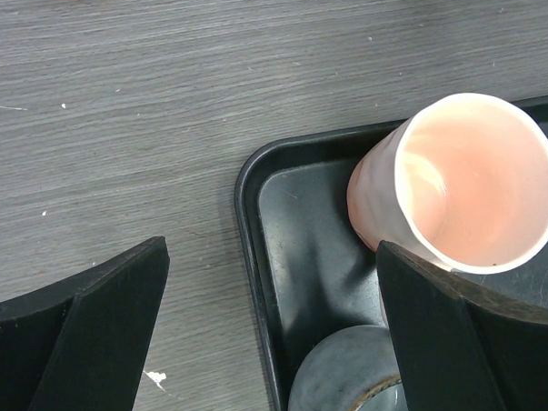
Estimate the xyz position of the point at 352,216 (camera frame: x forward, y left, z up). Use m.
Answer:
(0.231, -0.051, -0.007)

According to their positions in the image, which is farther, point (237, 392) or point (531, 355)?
point (237, 392)

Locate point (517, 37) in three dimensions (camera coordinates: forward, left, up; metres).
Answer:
(0.284, -0.197, 0.136)

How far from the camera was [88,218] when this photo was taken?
0.23m

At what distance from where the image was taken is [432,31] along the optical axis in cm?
27.6

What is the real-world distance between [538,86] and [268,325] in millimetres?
281

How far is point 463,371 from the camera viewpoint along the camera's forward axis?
81mm

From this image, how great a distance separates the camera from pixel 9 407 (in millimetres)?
65

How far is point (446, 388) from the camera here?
8.9 centimetres

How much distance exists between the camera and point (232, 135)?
9.75 inches

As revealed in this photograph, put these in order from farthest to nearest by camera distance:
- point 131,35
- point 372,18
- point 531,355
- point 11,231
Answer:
1. point 372,18
2. point 131,35
3. point 11,231
4. point 531,355

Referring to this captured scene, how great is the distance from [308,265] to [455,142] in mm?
120

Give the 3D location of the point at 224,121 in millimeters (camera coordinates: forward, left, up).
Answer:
(248, 34, 58)

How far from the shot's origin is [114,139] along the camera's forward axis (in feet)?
0.78

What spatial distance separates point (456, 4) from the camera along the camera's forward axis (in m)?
0.28

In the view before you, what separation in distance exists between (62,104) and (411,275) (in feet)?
0.79

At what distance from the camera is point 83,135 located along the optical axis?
236 mm

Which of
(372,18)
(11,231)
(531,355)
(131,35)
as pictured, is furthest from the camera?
(372,18)

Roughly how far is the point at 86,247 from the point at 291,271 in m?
0.13

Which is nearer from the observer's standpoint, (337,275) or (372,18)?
(337,275)

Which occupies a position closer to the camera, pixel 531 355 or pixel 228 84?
pixel 531 355

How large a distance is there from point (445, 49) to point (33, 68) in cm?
30.0

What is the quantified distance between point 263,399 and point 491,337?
0.19 metres
